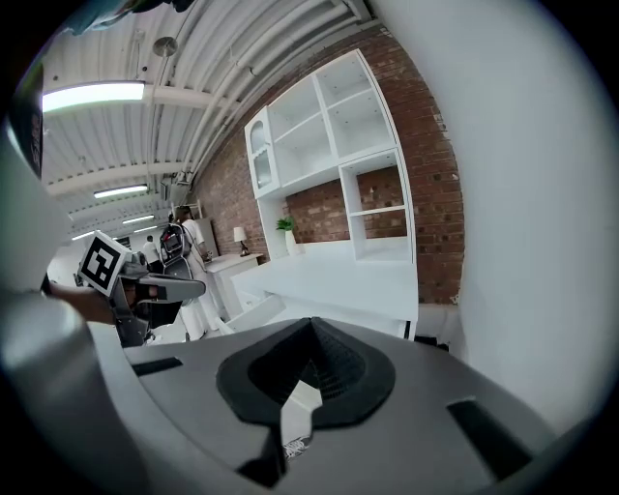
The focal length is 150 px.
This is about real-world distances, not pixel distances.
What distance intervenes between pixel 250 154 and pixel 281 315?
1.16 metres

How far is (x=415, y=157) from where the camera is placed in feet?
2.18

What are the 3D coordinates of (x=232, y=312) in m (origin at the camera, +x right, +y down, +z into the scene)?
(-0.877, 0.747, 1.466)

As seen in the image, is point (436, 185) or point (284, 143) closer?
point (436, 185)

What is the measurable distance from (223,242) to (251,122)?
2.12 meters

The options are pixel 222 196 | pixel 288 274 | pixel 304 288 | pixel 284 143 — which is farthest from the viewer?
pixel 222 196

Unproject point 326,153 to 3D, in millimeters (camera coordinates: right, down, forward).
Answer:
(114, -649, 905)

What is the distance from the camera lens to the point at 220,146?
185.6 centimetres

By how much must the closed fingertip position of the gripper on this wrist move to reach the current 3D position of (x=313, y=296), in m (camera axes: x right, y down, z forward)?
(0.021, 0.124, 0.401)

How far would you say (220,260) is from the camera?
190.9cm

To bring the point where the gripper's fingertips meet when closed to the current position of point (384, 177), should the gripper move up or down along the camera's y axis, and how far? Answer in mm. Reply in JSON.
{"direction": "up", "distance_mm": 486}

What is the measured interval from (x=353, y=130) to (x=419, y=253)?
0.88 metres

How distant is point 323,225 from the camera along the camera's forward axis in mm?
1156

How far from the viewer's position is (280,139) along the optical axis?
32.28 inches

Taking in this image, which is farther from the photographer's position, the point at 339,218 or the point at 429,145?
the point at 339,218

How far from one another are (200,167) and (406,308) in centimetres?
368.7

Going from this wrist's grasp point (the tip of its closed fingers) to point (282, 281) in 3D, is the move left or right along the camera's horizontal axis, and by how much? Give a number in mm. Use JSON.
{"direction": "left", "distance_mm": 123}

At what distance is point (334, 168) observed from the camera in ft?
2.33

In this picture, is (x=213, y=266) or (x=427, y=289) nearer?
(x=427, y=289)

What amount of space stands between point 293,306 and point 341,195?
0.80 metres

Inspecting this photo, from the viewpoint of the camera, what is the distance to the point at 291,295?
0.55 meters

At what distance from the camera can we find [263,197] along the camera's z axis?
1081mm

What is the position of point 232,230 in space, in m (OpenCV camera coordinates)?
(-1.208, -0.258, 2.124)

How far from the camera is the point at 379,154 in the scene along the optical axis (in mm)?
540

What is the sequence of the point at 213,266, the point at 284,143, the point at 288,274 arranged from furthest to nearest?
the point at 213,266 > the point at 284,143 > the point at 288,274

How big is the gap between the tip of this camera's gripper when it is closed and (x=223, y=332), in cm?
48.6

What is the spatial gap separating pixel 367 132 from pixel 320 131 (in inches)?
11.61
